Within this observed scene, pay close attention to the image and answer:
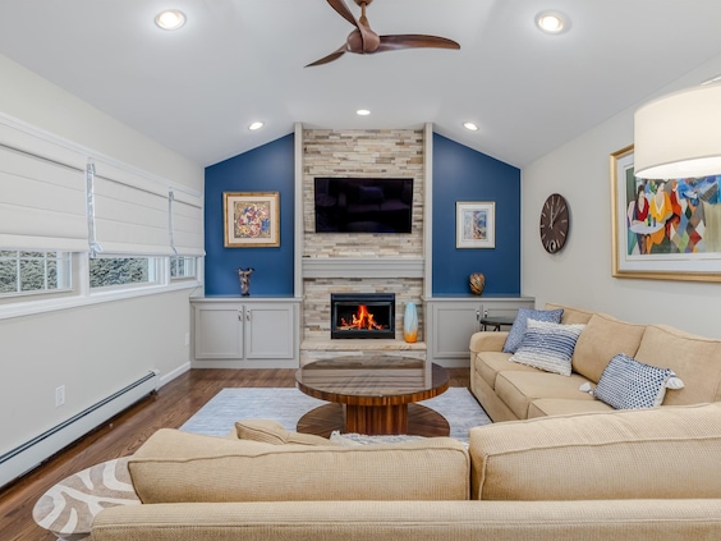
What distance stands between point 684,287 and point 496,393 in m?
1.34

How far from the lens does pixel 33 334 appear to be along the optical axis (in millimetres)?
2563

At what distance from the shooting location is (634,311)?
3020 mm

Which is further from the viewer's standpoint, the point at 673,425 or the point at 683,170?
the point at 683,170

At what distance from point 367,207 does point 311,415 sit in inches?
114

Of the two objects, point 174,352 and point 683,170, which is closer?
point 683,170

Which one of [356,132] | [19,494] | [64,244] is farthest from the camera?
[356,132]

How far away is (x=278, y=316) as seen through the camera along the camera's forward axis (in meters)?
4.82

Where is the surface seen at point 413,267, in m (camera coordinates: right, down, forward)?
(0.64, -0.03, 5.04)

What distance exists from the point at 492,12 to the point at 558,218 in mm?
2184

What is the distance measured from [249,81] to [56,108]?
143 centimetres

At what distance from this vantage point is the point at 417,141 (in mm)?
5181

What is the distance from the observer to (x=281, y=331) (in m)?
4.82

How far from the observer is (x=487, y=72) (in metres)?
3.32

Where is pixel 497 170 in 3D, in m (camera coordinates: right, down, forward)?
(1.72, -1.24, 5.23)

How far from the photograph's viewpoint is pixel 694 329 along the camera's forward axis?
2.46 meters

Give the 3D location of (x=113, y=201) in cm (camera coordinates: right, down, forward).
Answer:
(-191, -53, 330)

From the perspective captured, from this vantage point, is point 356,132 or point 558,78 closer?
point 558,78

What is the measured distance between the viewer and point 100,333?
3.19 metres

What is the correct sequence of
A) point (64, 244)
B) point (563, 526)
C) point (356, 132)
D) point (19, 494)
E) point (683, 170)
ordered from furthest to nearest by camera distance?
point (356, 132), point (64, 244), point (19, 494), point (683, 170), point (563, 526)

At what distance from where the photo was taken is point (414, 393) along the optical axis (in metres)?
2.44

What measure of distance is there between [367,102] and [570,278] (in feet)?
8.66

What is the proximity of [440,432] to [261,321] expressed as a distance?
2.85 m
